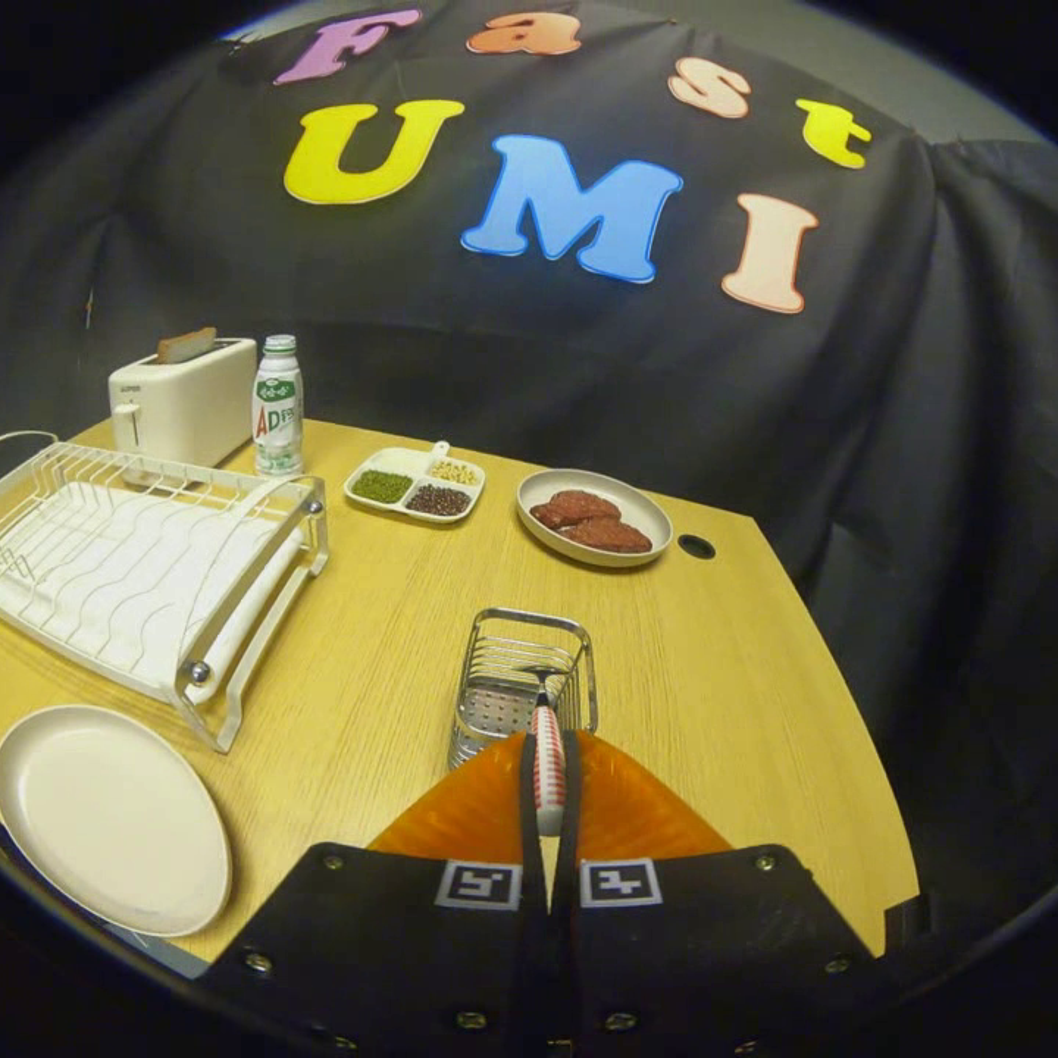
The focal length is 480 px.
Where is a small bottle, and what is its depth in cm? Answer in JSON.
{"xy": [275, 384], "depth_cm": 41.8}
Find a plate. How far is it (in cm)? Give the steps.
Location: (641, 512)
Opposite edges: (517, 493), (668, 543)
Apparent span = √((668 - 517)² + (543 - 493)²) = 159 px
Physical span ≈ 19.4 cm
Distance = focal length · physical span / apparent span = 480 · 19.4 / 159 = 58.6 cm
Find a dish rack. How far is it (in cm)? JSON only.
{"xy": [497, 678], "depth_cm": 31.1}
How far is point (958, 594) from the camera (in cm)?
62.4
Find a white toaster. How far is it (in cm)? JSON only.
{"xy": [177, 401], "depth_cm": 36.7}
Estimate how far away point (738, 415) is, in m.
0.822
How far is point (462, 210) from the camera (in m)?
0.608
